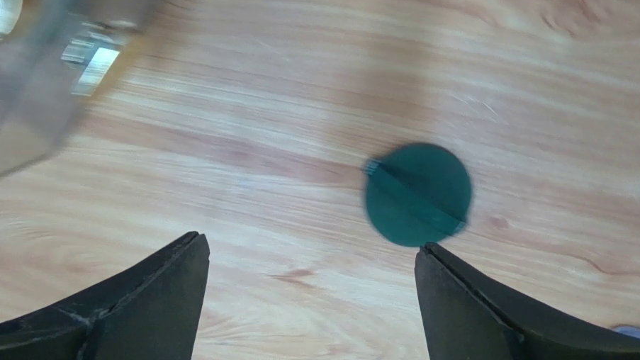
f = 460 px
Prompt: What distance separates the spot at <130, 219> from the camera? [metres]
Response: 0.257 metres.

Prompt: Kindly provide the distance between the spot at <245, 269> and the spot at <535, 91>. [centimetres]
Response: 17.3 centimetres.

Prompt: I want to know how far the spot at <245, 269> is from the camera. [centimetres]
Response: 25.7 centimetres.

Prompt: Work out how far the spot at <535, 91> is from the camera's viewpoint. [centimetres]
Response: 21.0 centimetres.

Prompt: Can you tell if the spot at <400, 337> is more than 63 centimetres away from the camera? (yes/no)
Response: No.

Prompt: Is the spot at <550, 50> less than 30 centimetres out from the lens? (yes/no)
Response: Yes.

